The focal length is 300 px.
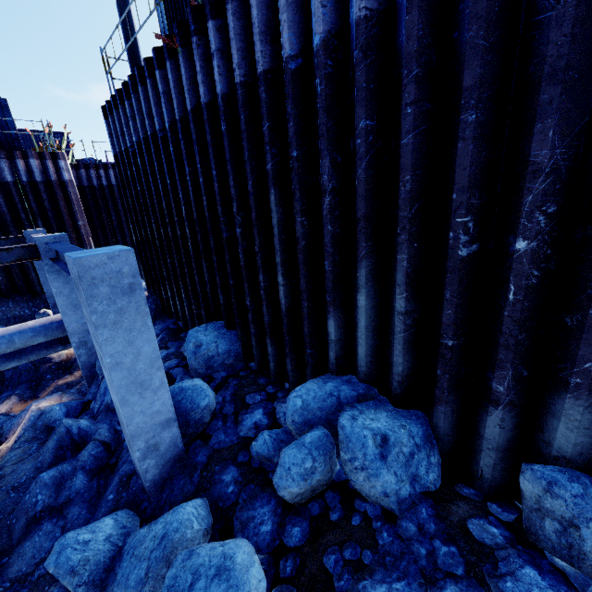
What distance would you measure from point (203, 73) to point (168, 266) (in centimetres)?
491

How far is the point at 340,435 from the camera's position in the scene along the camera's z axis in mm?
3316

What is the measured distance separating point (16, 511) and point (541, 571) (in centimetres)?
699

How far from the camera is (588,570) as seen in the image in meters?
2.22

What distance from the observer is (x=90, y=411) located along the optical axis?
23.3ft

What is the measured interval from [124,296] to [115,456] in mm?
3790

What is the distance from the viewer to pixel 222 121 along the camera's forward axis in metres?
4.57

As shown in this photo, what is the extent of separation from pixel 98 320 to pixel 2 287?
48.6 feet

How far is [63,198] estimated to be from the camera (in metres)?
14.4

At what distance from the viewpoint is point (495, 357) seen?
270 cm

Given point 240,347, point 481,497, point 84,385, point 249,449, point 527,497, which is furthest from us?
point 84,385

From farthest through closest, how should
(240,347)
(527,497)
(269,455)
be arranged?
(240,347) > (269,455) > (527,497)

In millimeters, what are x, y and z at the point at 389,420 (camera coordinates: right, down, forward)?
(1088, 1442, 3432)

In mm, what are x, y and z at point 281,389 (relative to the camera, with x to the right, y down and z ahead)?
(-262, 1717, 5414)

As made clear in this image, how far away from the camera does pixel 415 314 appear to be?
10.6 ft

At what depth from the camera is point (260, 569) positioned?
8.59 ft

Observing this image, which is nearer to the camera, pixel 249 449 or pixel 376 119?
pixel 376 119

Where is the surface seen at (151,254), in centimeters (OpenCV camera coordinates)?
(-431, -123, 881)

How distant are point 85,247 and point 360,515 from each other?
57.0 ft

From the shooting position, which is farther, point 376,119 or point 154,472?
point 154,472

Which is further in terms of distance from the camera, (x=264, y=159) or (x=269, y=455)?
(x=264, y=159)

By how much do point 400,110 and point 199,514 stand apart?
4.91m

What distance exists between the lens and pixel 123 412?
379cm
